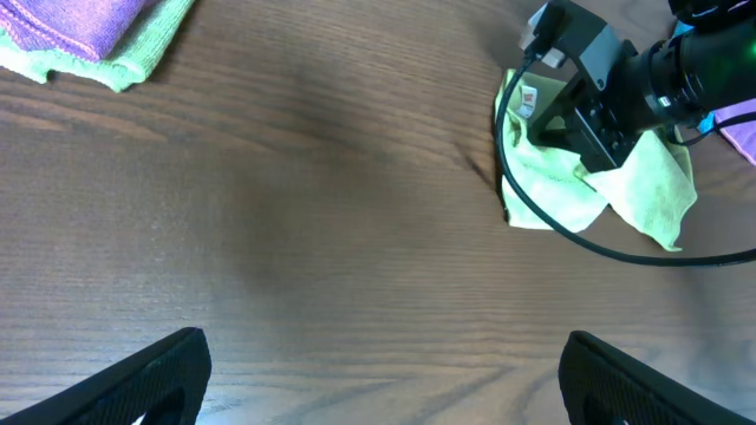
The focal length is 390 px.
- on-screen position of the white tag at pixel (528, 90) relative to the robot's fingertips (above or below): Above.
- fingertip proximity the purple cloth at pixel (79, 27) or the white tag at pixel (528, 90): The purple cloth.
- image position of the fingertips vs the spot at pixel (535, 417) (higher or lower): Higher.
